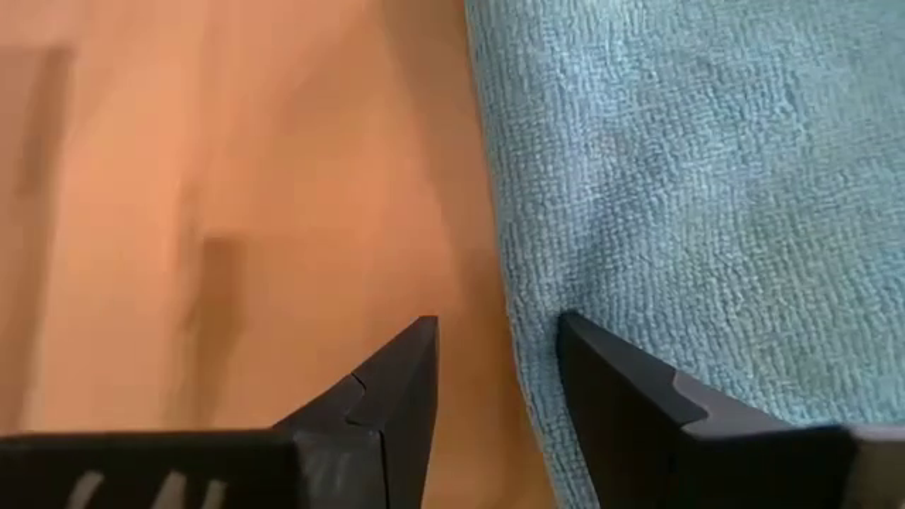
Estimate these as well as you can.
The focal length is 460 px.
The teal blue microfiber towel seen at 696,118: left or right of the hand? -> Right, as far as I can tell.
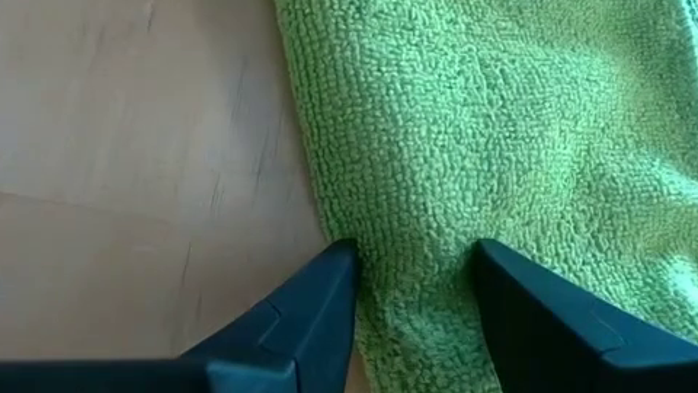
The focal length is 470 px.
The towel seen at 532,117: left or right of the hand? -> Right, as far as I can tell.
